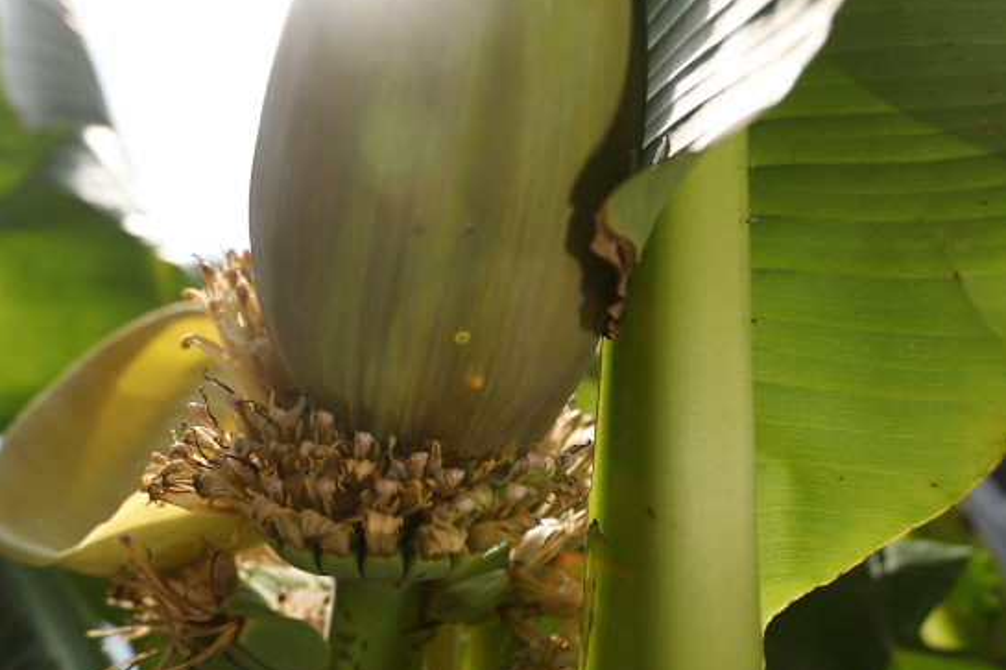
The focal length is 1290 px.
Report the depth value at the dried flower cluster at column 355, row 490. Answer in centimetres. From where the picture was taken, the dried flower cluster at column 355, row 490 is about 34.9 cm away.
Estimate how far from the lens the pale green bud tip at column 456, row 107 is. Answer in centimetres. The camera depth at the pale green bud tip at column 456, row 107 is 32.1 cm.
